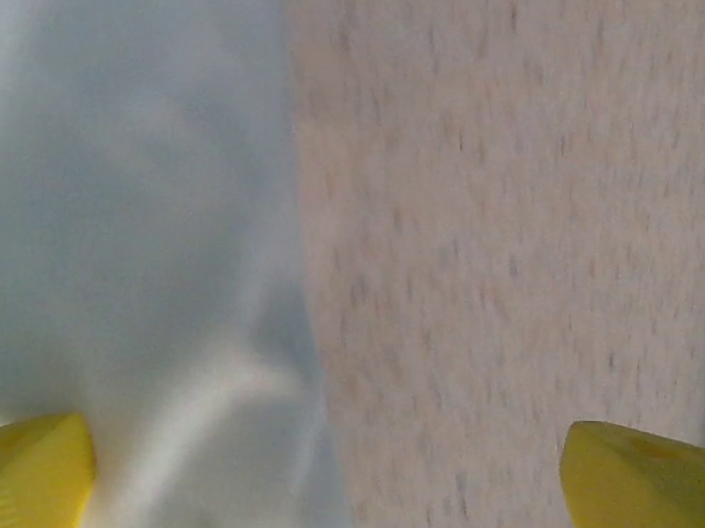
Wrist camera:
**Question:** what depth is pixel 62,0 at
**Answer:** 4 inches

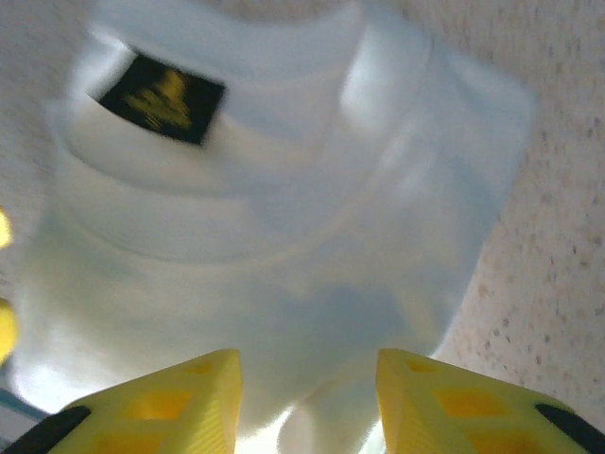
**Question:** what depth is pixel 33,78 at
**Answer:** 9 inches

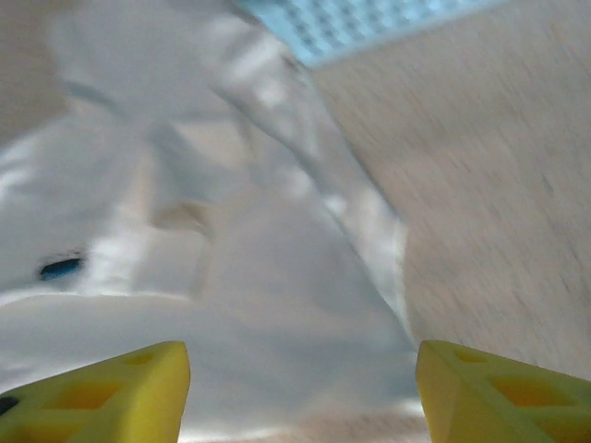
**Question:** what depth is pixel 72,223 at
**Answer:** 13 inches

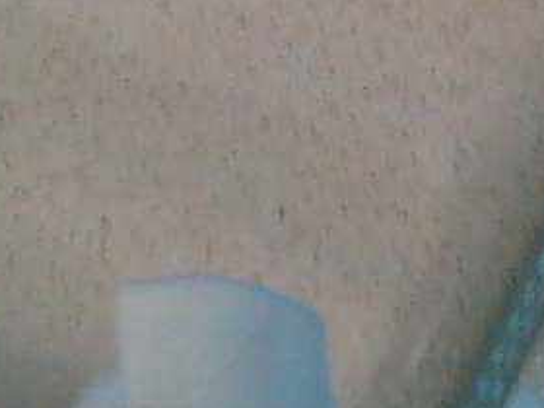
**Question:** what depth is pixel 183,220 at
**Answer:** 13 inches

